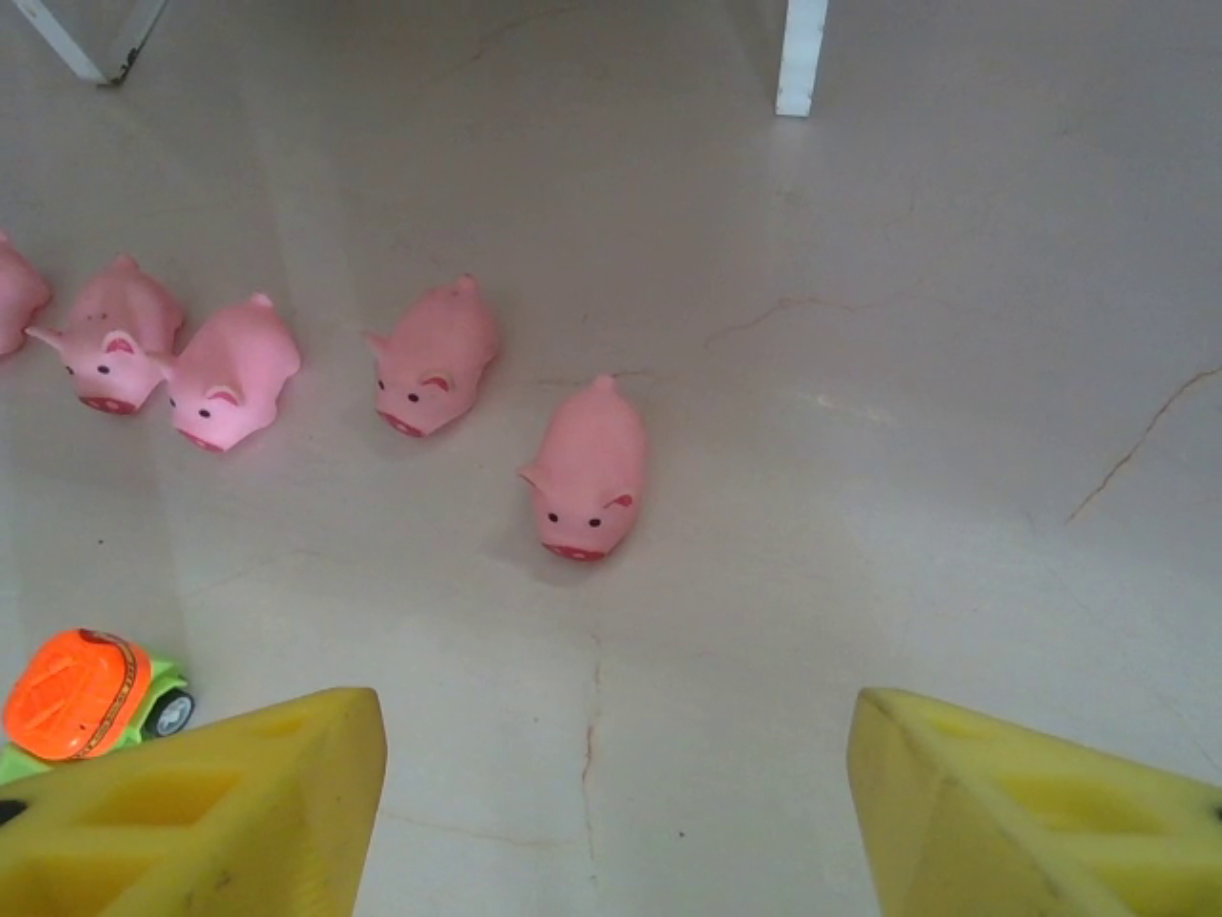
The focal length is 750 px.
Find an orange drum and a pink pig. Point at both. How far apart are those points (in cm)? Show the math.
Orange drum: pixel (79, 696), depth: about 18.0 cm
Pink pig: pixel (583, 476), depth: about 19.7 cm
Offset in the image plane: about 13.3 cm
Depth offset = 19.7 - 18.0 = 1.7 cm
Total distance = sqrt(offset in the image plane^2 + depth offset^2) = sqrt(13.3^2 + 1.7^2) = 13.4 cm
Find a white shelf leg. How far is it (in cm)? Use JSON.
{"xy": [795, 77], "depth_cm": 25.0}
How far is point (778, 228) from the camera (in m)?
0.250
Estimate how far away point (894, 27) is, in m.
0.277
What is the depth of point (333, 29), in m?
0.310
